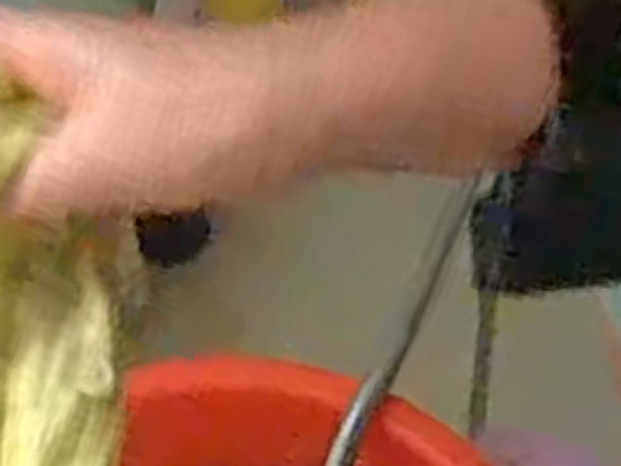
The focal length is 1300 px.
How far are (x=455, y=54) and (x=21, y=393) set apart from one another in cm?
15.5

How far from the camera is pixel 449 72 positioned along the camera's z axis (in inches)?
13.97

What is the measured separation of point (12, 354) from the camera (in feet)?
1.23

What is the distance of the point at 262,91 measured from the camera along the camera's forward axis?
0.35 m

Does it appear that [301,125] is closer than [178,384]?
Yes

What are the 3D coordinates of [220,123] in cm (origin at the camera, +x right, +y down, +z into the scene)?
(-2.4, -2.9, 35.2)

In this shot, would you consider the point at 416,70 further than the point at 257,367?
No

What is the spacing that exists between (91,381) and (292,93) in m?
0.10

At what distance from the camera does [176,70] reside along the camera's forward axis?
0.37 meters

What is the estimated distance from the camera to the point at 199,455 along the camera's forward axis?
63.6 centimetres

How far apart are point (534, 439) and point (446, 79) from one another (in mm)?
546

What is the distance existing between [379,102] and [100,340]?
0.354 ft

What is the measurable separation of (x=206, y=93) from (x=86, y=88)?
0.04m

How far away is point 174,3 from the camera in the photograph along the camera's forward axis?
92.0cm

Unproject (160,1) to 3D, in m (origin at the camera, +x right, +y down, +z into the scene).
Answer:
(-0.105, -0.162, 0.922)

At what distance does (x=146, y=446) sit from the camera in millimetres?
630

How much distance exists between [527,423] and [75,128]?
21.90 inches

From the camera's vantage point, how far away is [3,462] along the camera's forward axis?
36.4 centimetres

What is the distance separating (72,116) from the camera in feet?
1.21

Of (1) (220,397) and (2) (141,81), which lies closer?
(2) (141,81)

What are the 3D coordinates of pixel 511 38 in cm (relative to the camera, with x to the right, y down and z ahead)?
(5.5, -5.3, 35.9)
